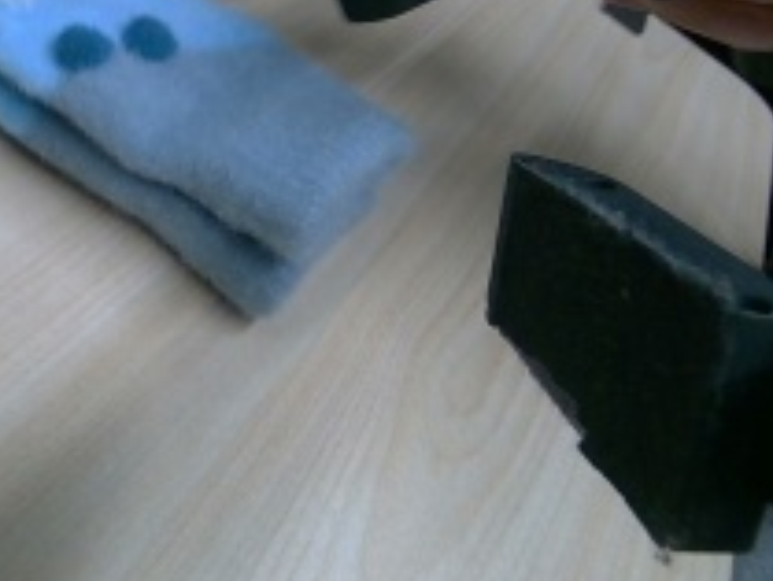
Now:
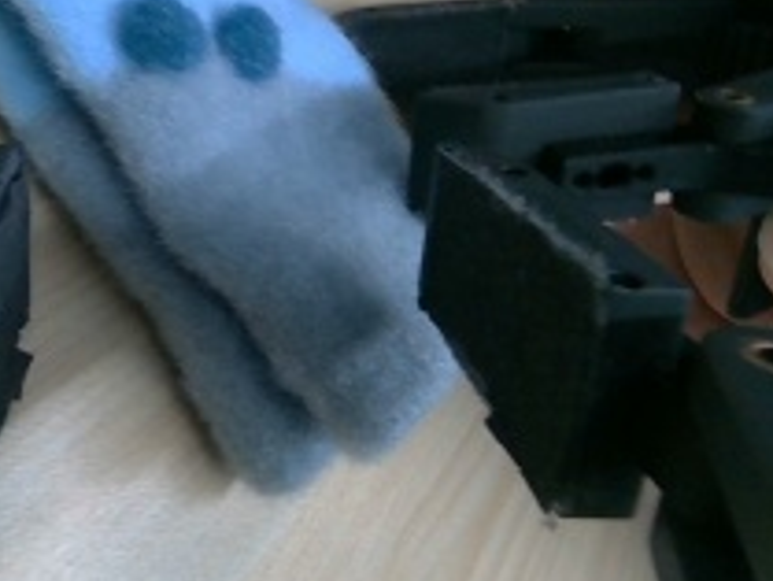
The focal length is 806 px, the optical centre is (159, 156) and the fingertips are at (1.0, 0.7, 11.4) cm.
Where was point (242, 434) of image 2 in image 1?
[230, 278]
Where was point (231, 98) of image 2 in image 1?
[146, 71]
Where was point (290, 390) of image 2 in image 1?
[241, 231]
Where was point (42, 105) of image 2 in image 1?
[28, 117]
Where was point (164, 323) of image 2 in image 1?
[154, 224]
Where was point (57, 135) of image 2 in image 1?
[44, 131]
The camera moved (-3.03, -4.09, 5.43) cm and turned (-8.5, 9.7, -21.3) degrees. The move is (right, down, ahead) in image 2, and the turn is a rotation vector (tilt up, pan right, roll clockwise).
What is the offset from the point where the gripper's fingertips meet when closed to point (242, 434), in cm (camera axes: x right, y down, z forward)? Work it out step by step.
Same point in image 1: (230, 278)
Lens distortion: small
Corrected for the turn = (230, 278) rotated by (8.5, -9.7, 21.3) degrees = (69, 152)
Parallax in y = 152 - 434 = -282 px
Pixels from centre = 152 - 156 = -4 px
Depth = (focal length × move down - pixels from centre × move ahead) / parallax = (806 × (-4.09) - (-4) × 5.43) / (-282) = (-3296.54 - (-21.72)) / (-282) = -3274.82 / (-282) = 11.6 cm
Right of the camera = (x - centre x) × depth / focal length = (242 - 159) × 11.6 / 806 = 1.2 cm
Down from the camera = (y - centre y) × depth / focal length = (434 - 156) × 11.6 / 806 = 4.0 cm
From the fingertips = (right, down, depth) - fingertips = (1.2, 4.0, 11.6) - (1.0, 0.7, 11.4) = (0.2, 3.3, 0.2) cm
Between the fingers? no
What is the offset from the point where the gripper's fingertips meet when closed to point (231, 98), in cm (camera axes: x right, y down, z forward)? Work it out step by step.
Same point in image 1: (146, 71)
Lens distortion: small
Corrected for the turn = (146, 71) rotated by (8.5, -9.7, 21.3) degrees = (65, -77)
Parallax in y = -77 - 98 = -175 px
Pixels from centre = -77 - 156 = -233 px
Depth = (focal length × move down - pixels from centre × move ahead) / parallax = (806 × (-4.09) - (-233) × 5.43) / (-175) = (-3296.54 - (-1265.19)) / (-175) = -2031.35 / (-175) = 11.6 cm
Right of the camera = (x - centre x) × depth / focal length = (231 - 159) × 11.6 / 806 = 1.0 cm
Down from the camera = (y - centre y) × depth / focal length = (98 - 156) × 11.6 / 806 = -0.8 cm
From the fingertips = (right, down, depth) - fingertips = (1.0, -0.8, 11.6) - (1.0, 0.7, 11.4) = (0.0, -1.5, 0.2) cm
Between the fingers? maybe
